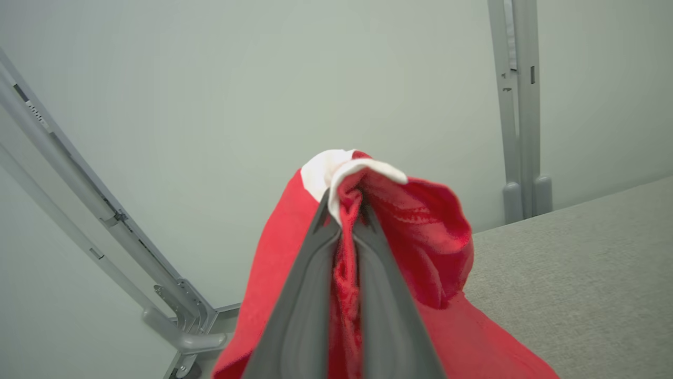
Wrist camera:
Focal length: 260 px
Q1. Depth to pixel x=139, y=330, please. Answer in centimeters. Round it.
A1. 67

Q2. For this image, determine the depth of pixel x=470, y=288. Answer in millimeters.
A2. 301

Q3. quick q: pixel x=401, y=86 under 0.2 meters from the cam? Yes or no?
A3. No

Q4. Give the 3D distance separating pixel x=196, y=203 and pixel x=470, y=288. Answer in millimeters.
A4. 664

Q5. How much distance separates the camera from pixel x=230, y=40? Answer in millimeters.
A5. 509

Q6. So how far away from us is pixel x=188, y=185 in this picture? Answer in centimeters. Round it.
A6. 66

